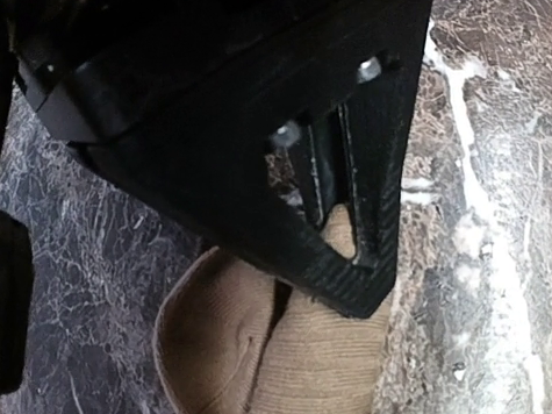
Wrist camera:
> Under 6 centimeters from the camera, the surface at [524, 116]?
No
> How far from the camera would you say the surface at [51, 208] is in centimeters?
15.8 centimeters.
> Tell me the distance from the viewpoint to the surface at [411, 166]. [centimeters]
Roughly 13.0 centimeters from the viewpoint.
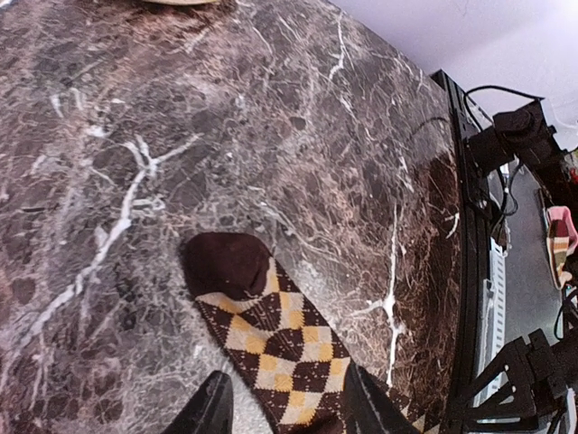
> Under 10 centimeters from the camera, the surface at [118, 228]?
No
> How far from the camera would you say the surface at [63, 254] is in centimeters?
15.1 centimeters.
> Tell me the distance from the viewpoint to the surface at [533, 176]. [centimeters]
Roughly 61.8 centimeters from the viewpoint.
